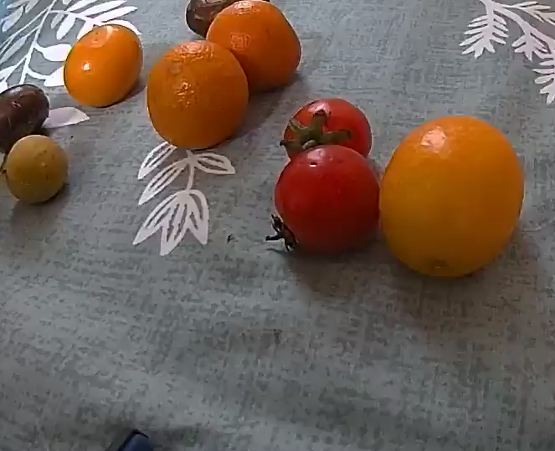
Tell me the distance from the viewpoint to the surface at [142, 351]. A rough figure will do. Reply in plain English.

Along the camera's viewing axis, the surface at [142, 351] is 13 centimeters out.

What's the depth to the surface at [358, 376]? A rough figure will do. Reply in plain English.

The camera sees the surface at [358, 376] at a depth of 12 centimeters.

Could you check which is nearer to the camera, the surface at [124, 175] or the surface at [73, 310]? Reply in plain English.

The surface at [124, 175] and the surface at [73, 310] differ in depth, and the closer of them is the surface at [73, 310].

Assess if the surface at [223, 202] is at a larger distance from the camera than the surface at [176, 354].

yes

